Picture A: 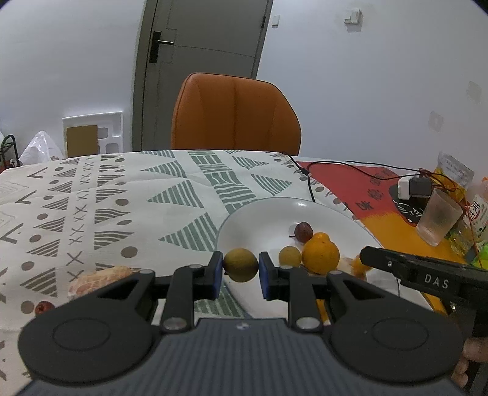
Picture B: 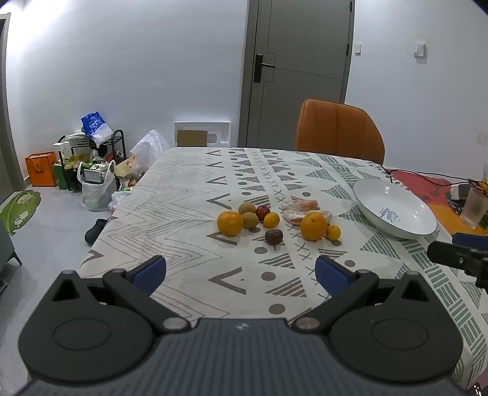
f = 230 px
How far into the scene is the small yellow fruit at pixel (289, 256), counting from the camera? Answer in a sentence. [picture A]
I'd say 226 mm.
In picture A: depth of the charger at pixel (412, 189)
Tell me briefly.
Somewhere near 469 mm.
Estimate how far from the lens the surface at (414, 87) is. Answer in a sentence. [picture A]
I'd estimate 562 mm.
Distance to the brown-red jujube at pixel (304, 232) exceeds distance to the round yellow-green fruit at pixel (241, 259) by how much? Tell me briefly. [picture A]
Around 130 mm deeper.
